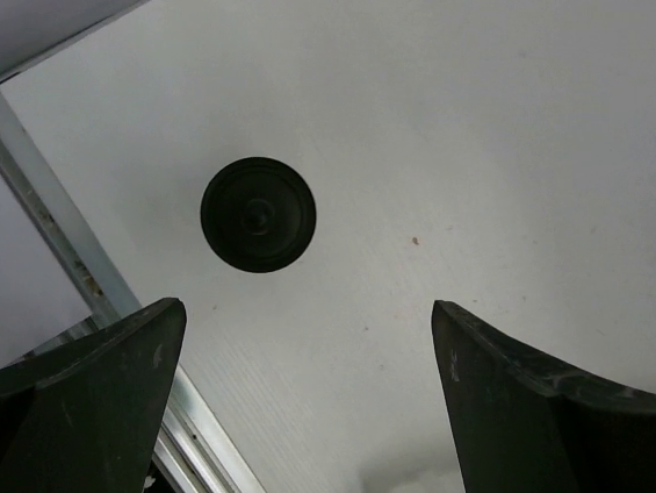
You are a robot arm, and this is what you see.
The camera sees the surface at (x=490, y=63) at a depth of 36.4 centimeters.
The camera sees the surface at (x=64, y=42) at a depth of 34.2 centimeters.
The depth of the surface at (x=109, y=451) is 9.9 centimeters.
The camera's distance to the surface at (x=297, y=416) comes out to 36.3 centimeters.
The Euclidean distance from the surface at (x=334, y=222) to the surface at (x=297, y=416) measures 15.8 centimeters.
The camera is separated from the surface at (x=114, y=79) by 33.1 centimeters.
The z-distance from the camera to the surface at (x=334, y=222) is 35.7 centimeters.
